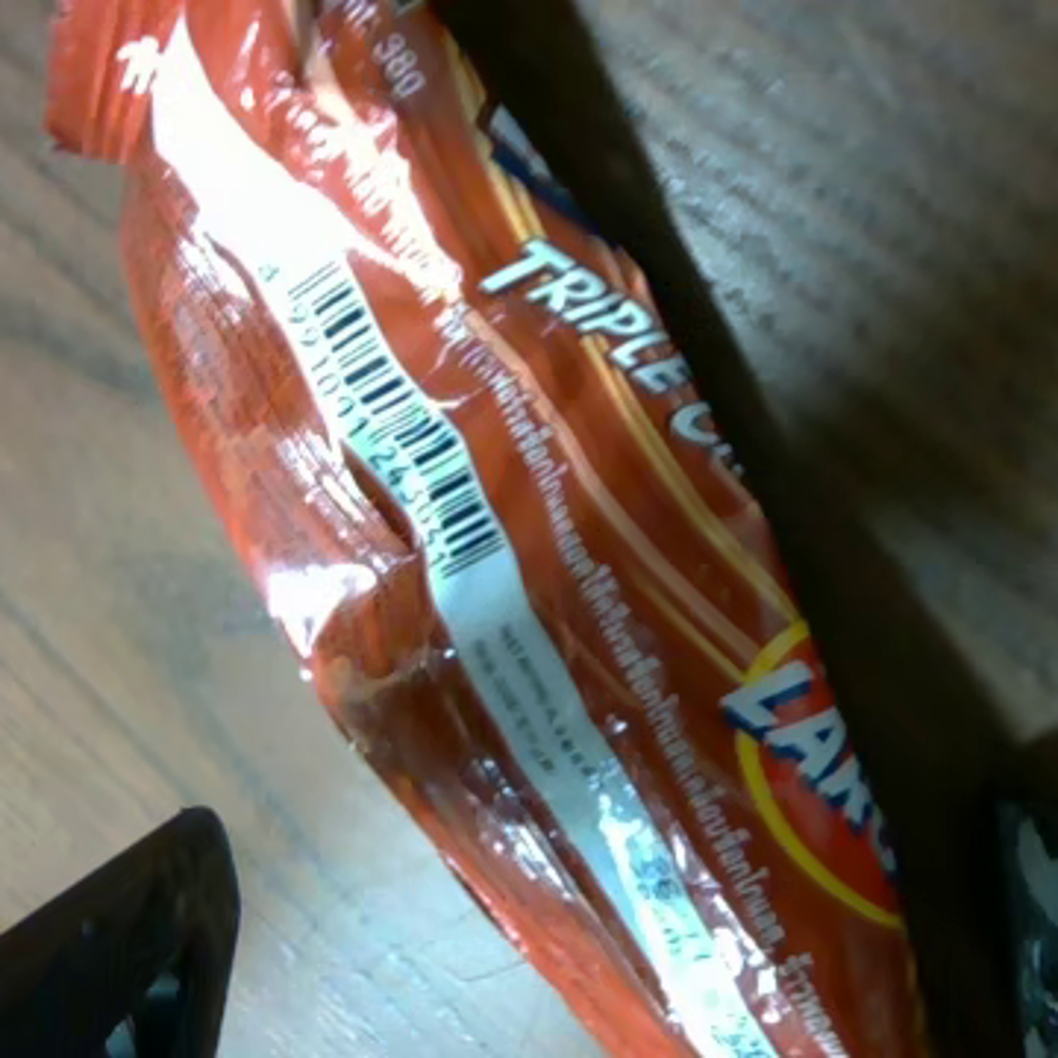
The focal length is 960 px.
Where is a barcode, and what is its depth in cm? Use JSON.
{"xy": [407, 442], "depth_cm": 8.4}
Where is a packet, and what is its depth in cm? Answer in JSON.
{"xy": [465, 459], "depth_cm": 8.3}
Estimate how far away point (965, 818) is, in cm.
9.6
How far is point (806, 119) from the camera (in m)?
0.076
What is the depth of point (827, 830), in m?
0.083
